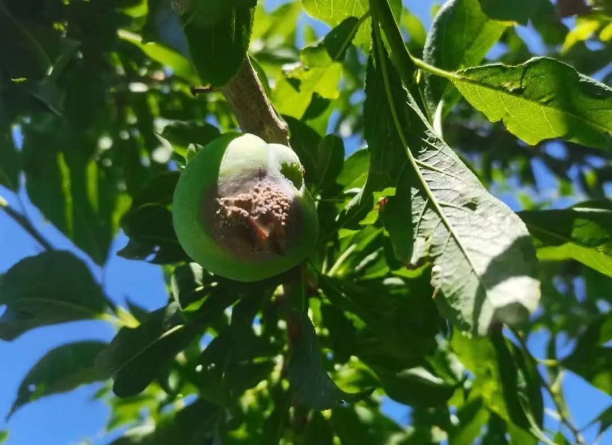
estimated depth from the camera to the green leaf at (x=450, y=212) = 10 inches
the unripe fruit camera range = 10 inches
